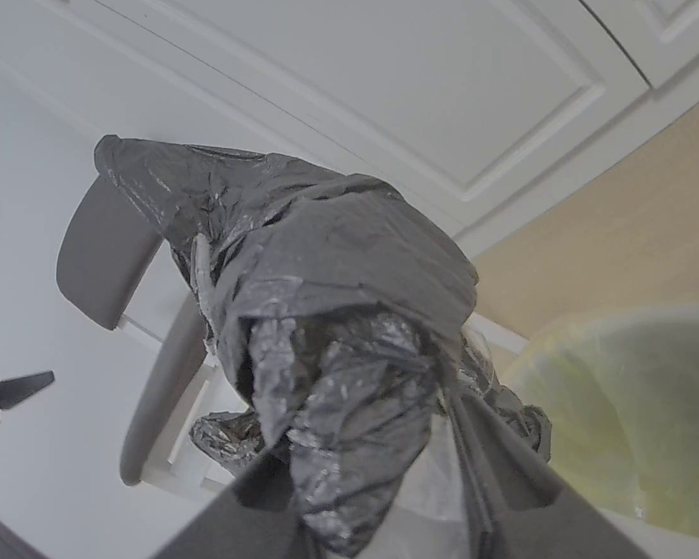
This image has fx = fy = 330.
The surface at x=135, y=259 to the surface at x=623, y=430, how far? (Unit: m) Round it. The 3D distance between the surface at x=135, y=259 and the surface at x=623, y=430 comes to 0.76 metres.
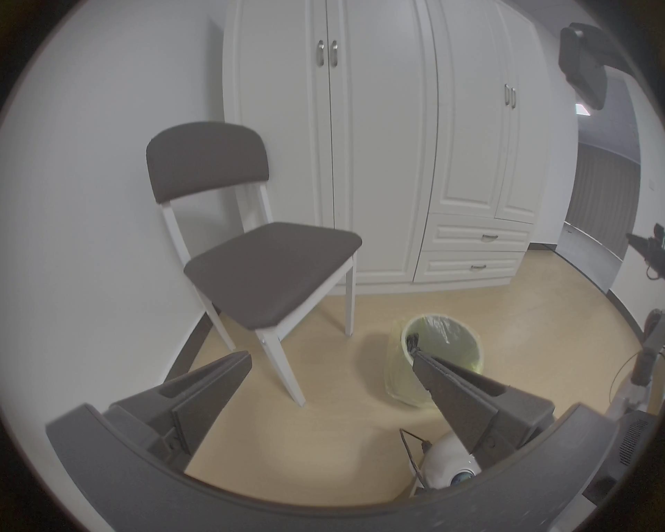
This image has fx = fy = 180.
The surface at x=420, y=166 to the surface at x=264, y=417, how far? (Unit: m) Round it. The 3D distance between the surface at x=420, y=166 and the surface at x=264, y=417 comes to 1.03 metres.
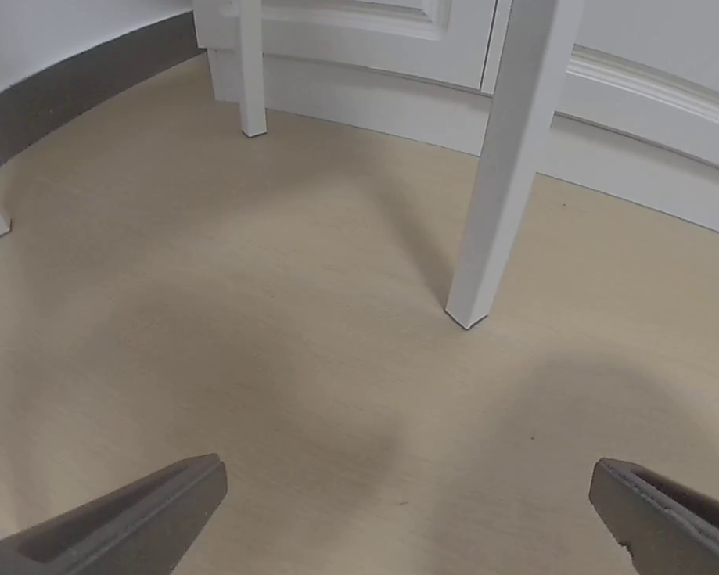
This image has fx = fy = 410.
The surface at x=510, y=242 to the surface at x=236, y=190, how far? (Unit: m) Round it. The 3D distance between the surface at x=510, y=242 and the surface at x=236, y=190 comes to 0.29 metres.
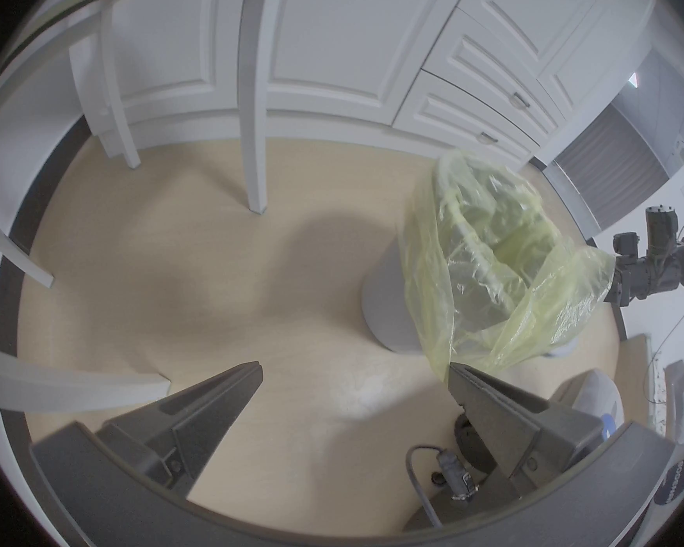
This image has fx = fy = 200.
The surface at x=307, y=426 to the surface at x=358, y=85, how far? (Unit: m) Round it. The 3D distance between the surface at x=307, y=426 and the surface at x=358, y=85 comes to 0.67 metres.
